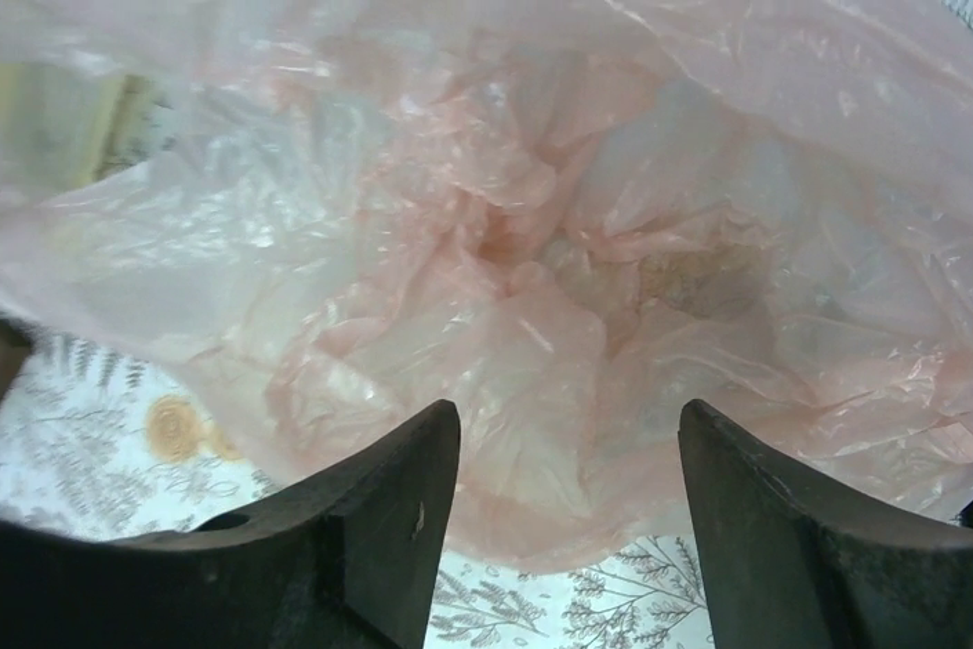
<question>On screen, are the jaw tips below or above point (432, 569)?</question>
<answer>Above.</answer>
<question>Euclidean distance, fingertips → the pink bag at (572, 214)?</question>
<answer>About 4.8in.</answer>
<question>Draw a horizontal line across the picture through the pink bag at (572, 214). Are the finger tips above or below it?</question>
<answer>Below.</answer>
